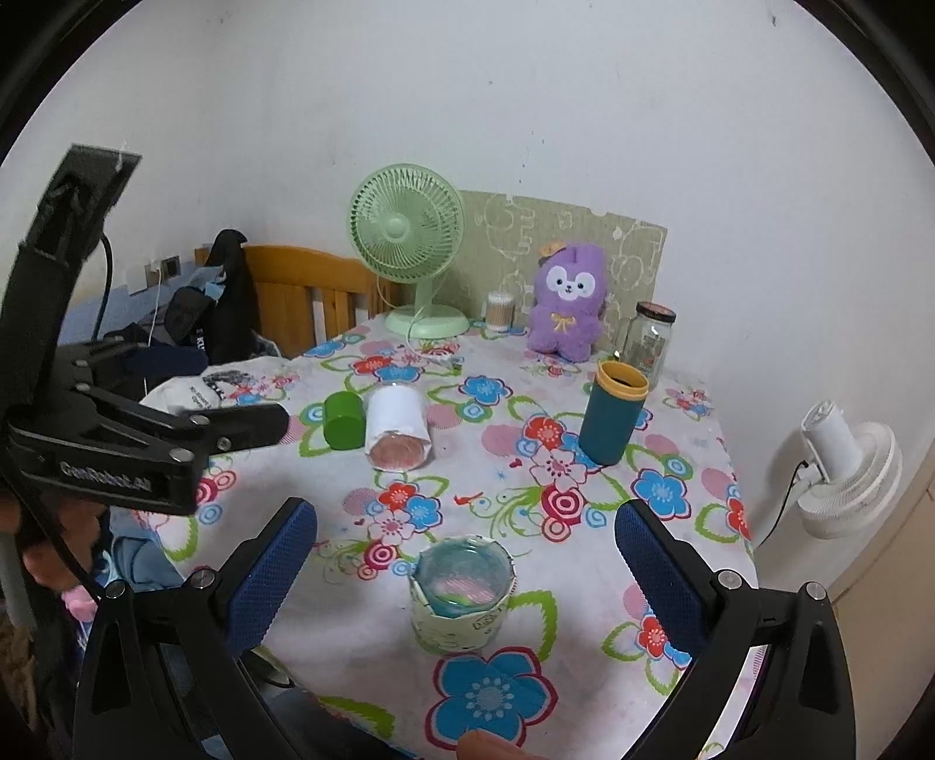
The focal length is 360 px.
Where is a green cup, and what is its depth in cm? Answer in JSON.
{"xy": [345, 423], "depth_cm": 37.4}
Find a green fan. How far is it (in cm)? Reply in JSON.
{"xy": [407, 214], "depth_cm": 53.5}
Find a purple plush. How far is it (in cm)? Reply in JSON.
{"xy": [570, 286], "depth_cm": 61.9}
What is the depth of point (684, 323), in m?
0.628
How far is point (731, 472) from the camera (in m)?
0.401
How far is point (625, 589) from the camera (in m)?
0.260
